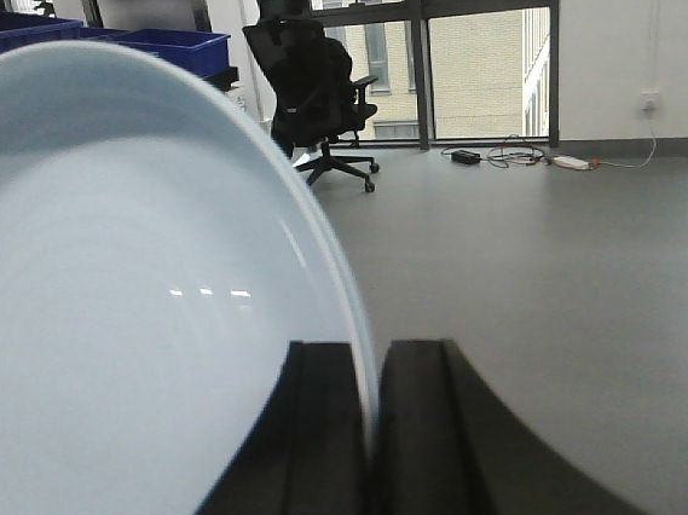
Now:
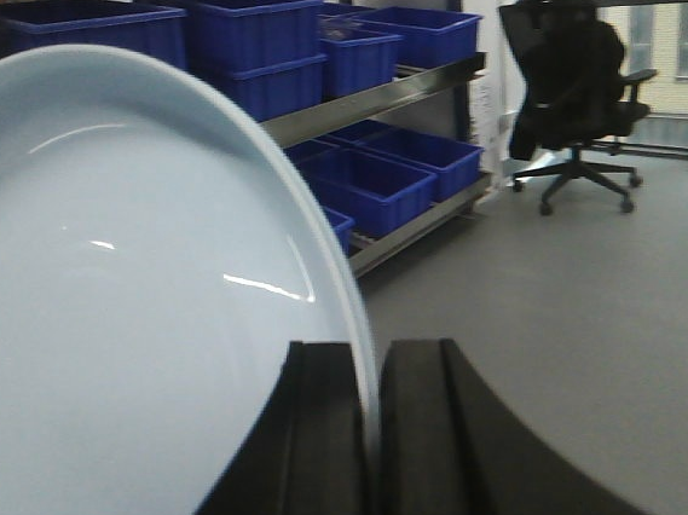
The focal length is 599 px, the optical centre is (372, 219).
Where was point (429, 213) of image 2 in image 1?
hidden
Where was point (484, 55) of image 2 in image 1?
[236, 69]
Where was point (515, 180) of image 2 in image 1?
hidden
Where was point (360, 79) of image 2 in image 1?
hidden
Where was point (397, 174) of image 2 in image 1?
hidden
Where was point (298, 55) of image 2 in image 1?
hidden
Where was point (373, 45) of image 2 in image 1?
hidden
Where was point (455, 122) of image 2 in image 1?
hidden
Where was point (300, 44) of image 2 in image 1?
hidden
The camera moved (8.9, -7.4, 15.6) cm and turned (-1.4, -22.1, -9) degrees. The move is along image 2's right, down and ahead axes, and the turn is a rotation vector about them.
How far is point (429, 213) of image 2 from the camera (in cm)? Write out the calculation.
Same point in image 1: hidden, so can't triangulate
Depth ≈ 257.1 cm
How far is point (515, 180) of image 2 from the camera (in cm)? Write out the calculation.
Same point in image 1: hidden, so can't triangulate
Depth ≈ 336.4 cm
